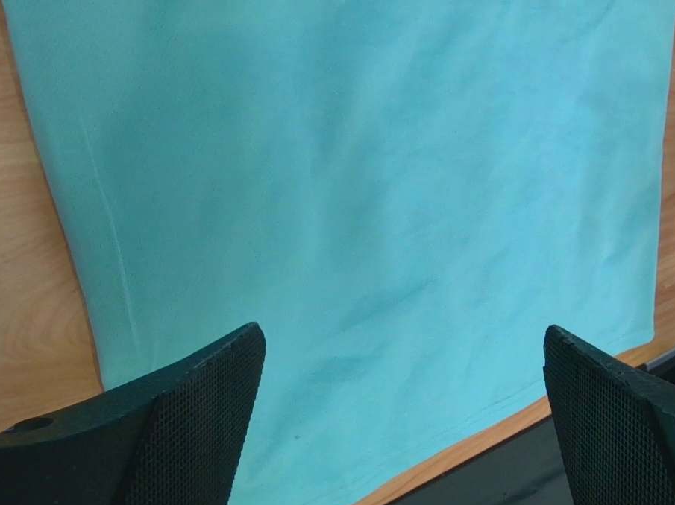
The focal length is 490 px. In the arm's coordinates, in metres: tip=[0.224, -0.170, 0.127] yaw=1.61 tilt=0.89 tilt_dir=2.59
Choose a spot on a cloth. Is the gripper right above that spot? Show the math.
Cloth: at (353, 172)
Where the gripper would land: (270, 274)
Gap right in the picture ≈ 0.048 m
Gap up in the picture ≈ 0.053 m
Picture right, in the arm's axes = (cos(yaw), sin(yaw)) = (cos(1.61), sin(1.61)) = (-0.039, 0.999)
Picture up, in the arm's axes = (-sin(yaw), cos(yaw)) = (-0.999, -0.039)
Move = gap right × picture right + gap up × picture up = 0.048 × (-0.039, 0.999) + 0.053 × (-0.999, -0.039) = (-0.055, 0.046) m
Goal = tip + move = (0.224, -0.170) + (-0.055, 0.046) = (0.169, -0.124) m
Distance to move = √((-0.055)² + 0.046²) = 0.072 m
Lined up (within 0.02 m)? 0.072 ≥ 0.02, so no
